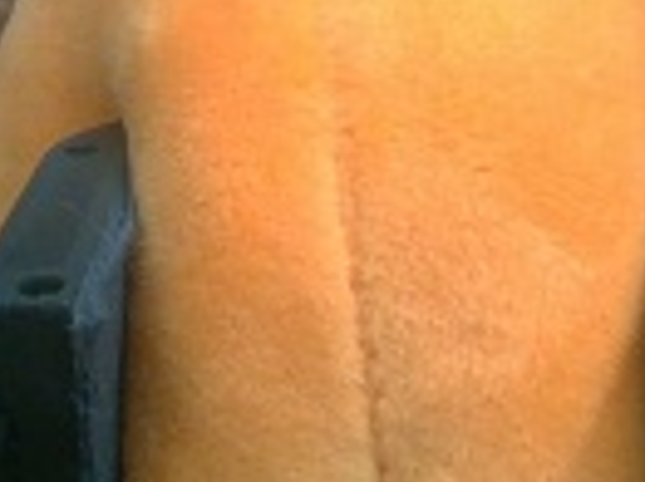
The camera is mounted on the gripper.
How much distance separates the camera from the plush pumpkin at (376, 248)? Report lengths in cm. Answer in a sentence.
The plush pumpkin at (376, 248) has a depth from the camera of 8 cm.
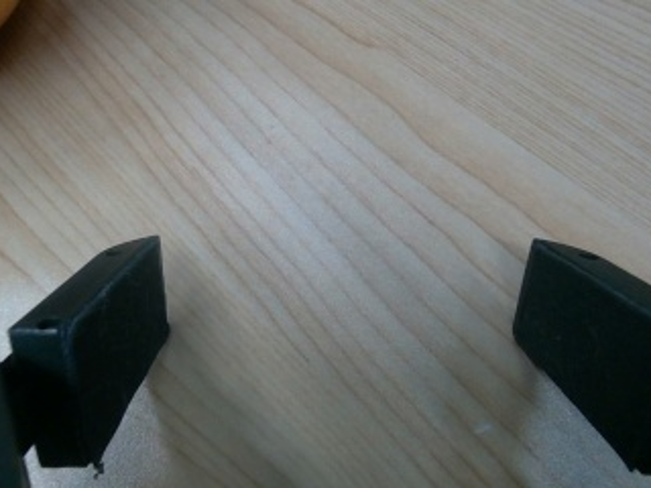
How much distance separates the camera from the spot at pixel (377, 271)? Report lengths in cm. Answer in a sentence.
The spot at pixel (377, 271) has a depth from the camera of 11 cm.
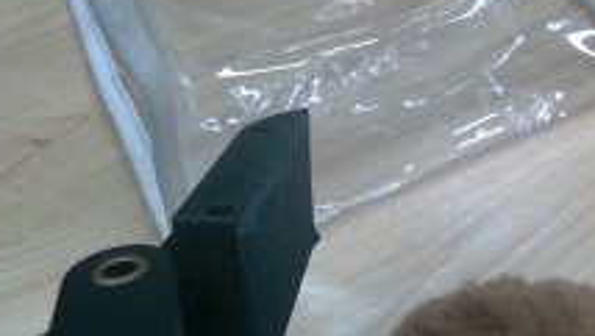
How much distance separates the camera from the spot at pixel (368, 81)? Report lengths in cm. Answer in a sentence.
The spot at pixel (368, 81) has a depth from the camera of 29 cm.
